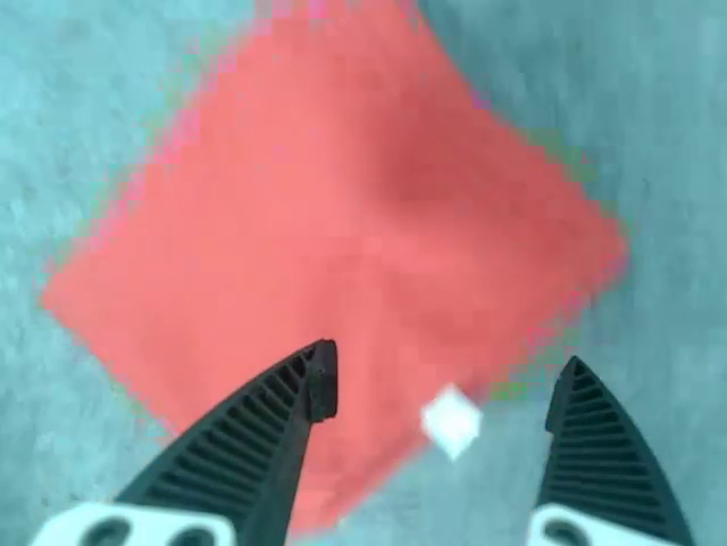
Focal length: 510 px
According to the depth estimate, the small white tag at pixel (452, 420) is 203 millimetres from the camera.
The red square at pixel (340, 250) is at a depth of 198 millimetres.
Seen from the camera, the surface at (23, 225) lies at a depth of 211 millimetres.
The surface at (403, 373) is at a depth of 202 millimetres.
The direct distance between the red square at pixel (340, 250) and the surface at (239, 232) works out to 41 millimetres.
